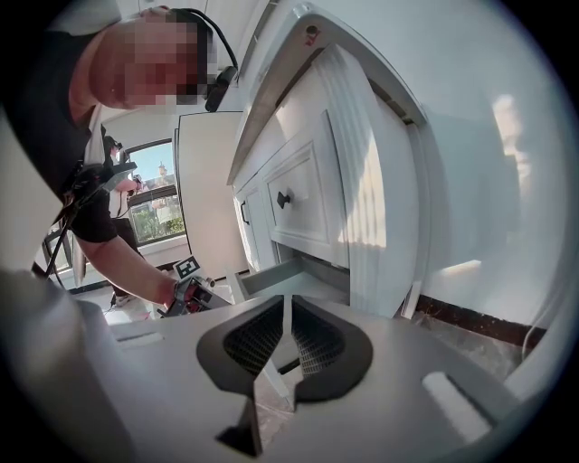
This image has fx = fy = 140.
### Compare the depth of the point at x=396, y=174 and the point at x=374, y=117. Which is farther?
point at x=396, y=174

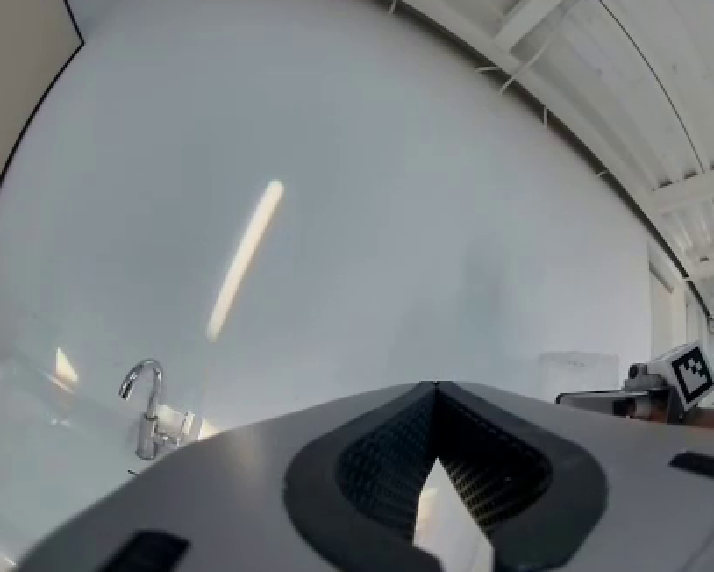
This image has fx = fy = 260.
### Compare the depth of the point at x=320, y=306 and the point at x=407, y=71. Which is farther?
point at x=407, y=71

